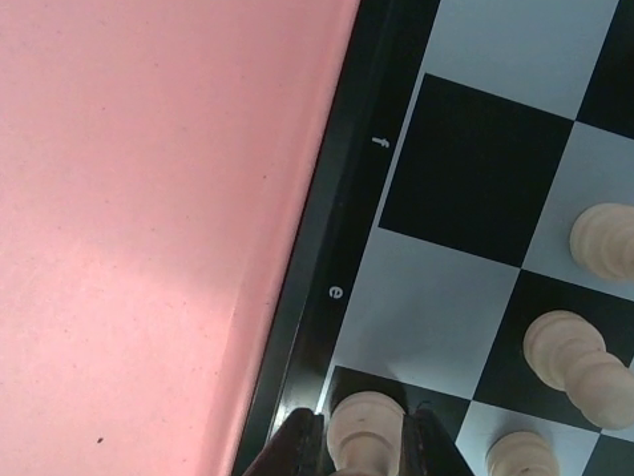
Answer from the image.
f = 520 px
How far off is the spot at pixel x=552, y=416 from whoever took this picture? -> 112 millimeters.
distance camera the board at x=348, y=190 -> Roughly 106 millimeters.
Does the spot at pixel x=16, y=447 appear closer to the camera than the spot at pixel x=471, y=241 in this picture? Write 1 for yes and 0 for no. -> 0
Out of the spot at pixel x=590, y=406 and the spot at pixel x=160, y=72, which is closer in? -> That's the spot at pixel x=590, y=406.
